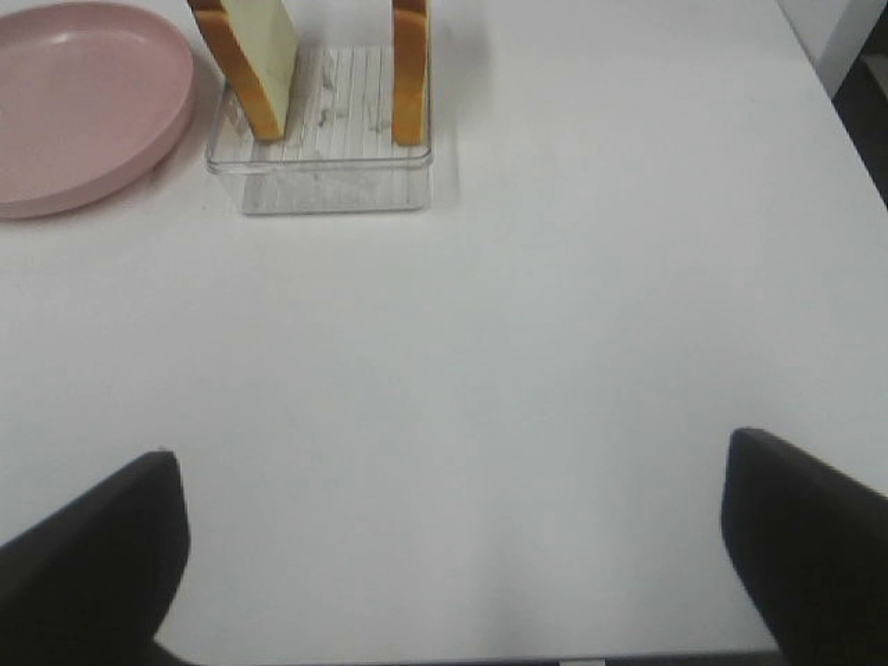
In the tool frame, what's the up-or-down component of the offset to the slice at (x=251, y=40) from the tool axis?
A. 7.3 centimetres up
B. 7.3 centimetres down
A. 7.3 centimetres up
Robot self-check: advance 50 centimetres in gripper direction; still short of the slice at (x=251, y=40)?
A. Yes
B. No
B. No
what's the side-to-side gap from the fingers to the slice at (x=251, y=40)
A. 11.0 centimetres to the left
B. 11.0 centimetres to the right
A. 11.0 centimetres to the left
